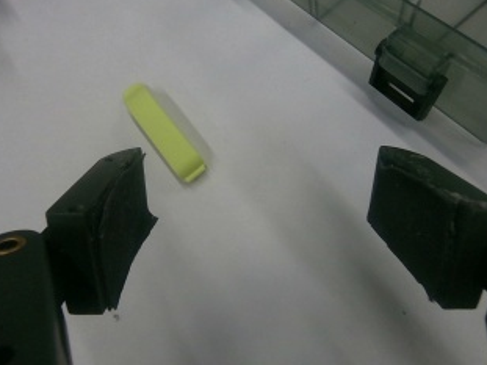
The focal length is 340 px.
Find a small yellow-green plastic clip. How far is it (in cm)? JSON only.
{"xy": [180, 155], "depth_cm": 15.1}
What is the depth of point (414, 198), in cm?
8.2
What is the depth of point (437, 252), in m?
0.076
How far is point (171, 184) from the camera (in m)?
0.158
